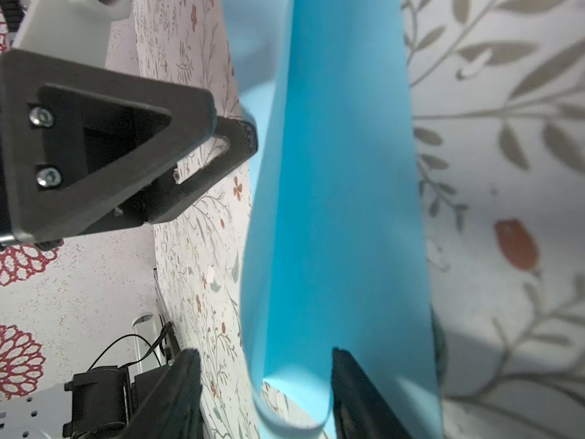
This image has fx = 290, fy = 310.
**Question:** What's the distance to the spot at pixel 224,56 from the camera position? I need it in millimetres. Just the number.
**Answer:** 169

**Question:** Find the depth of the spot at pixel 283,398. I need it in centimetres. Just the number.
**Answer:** 15.9

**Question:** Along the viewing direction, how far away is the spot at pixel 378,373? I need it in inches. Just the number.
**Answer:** 3.9

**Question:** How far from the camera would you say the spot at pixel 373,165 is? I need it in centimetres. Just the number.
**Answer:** 8.8

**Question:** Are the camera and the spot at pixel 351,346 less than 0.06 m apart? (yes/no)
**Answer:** no

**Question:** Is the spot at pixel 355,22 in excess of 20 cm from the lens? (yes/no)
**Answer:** no

